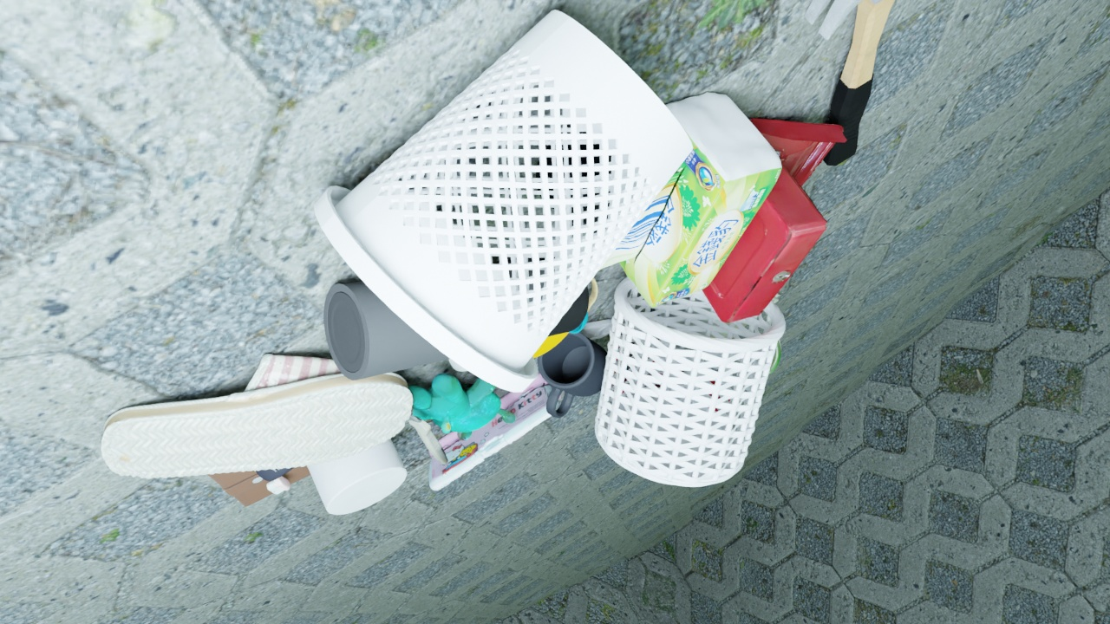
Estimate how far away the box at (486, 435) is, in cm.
107.0
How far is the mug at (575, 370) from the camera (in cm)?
97.1
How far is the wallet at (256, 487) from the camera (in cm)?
87.5
